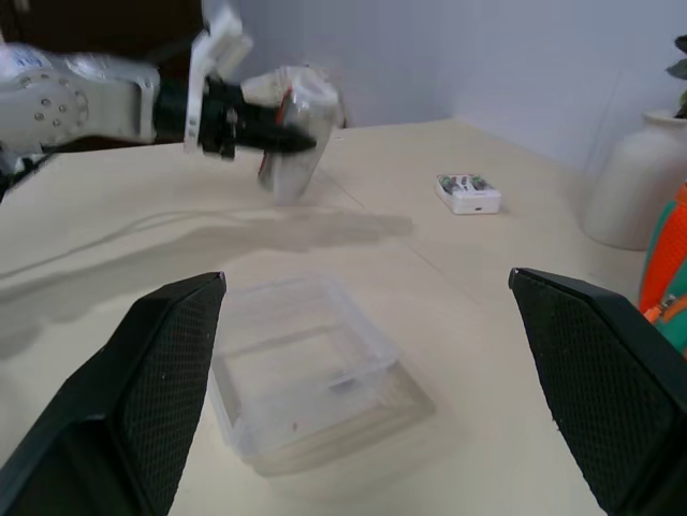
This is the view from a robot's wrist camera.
Tell me how far into the scene the point at (94, 262) sits, measured from the camera. Measure in cm. Digits only.
40.0

Tell me how far into the scene the point at (91, 110) sits, measured from the camera. Measure in cm. Digits only.
32.0

Tell me how far into the scene the point at (420, 203) sits, measured from the camera. Measure in cm. Digits only.
55.0

Tell me how far into the scene the point at (628, 361) sits, measured from the camera. Measure in cm. Digits only.
6.4

